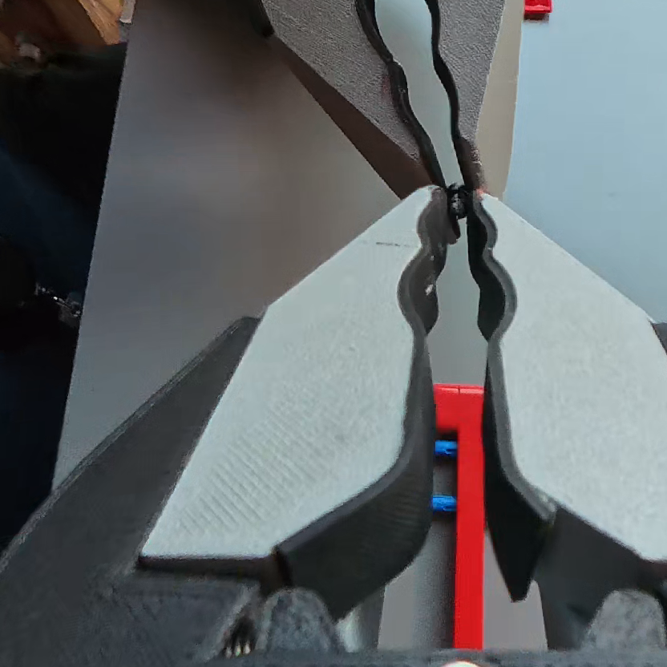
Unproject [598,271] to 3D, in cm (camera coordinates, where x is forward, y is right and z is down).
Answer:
(21.4, 9.6, -2.3)

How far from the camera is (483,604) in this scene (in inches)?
7.29

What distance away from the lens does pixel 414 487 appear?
0.078 m

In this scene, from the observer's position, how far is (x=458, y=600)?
0.609 ft

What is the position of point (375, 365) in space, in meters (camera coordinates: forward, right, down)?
(0.089, 0.007, 0.004)

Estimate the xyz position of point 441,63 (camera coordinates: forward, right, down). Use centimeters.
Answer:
(13.9, 2.6, -6.2)

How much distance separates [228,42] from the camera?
0.843 feet

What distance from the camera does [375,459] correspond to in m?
0.077

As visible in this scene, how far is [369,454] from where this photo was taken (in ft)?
0.254

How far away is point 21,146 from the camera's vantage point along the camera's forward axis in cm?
35.8

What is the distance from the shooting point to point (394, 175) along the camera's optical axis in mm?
151

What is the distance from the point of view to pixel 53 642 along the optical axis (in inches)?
2.64
